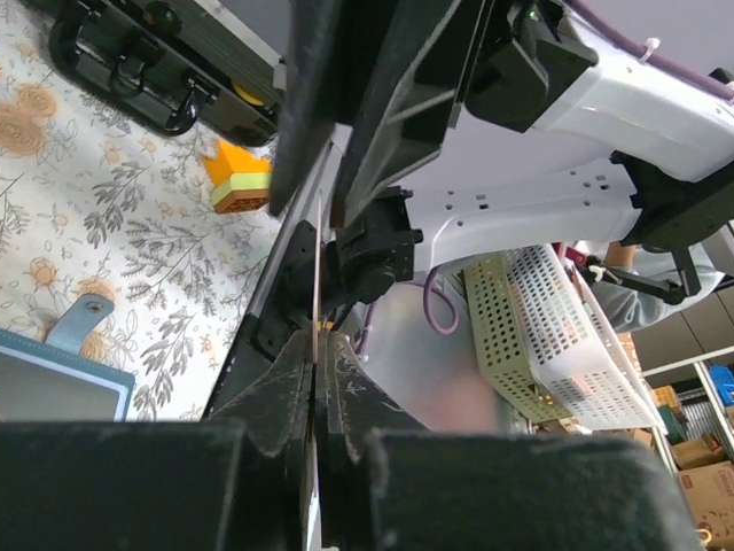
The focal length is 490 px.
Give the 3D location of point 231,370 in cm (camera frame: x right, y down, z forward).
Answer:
(-11.6, 8.0, 41.1)

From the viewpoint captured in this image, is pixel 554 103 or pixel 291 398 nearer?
pixel 291 398

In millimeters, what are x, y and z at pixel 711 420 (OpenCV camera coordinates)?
(2375, 1005, 3580)

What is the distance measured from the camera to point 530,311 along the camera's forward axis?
0.789 metres

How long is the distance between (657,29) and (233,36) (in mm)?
479

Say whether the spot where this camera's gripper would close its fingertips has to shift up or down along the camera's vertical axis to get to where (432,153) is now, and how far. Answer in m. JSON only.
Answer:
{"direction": "up", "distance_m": 0.068}

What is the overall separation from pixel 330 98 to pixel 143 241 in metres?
0.277

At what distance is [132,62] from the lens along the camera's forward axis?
1.431 feet

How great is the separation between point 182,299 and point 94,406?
12.5 cm

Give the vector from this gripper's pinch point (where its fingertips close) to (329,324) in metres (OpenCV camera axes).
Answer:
(-0.026, 0.032, 0.382)

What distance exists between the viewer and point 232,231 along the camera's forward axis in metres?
0.489

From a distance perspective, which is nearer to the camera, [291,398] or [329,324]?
[291,398]

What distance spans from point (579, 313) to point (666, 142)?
394 millimetres

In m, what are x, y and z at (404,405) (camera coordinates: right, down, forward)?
(0.044, 0.157, 0.599)

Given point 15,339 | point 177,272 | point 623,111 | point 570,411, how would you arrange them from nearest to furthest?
point 15,339 → point 623,111 → point 177,272 → point 570,411

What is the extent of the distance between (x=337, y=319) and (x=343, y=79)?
0.362 meters

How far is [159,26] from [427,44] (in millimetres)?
383

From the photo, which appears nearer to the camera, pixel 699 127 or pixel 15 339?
pixel 15 339

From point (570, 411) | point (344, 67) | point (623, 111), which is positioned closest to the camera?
point (344, 67)

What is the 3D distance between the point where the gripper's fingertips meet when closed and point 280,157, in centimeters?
5.8

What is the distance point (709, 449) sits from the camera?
11.313 ft

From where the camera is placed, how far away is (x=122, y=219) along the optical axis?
0.387 m

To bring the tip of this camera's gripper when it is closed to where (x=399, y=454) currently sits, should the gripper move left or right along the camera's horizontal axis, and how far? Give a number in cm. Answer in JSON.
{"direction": "right", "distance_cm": 1.7}

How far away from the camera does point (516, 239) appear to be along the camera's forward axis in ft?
1.475

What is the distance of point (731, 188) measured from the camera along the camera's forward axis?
39.3 cm

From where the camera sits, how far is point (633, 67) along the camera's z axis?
1.058 ft

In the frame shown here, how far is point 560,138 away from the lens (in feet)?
2.305
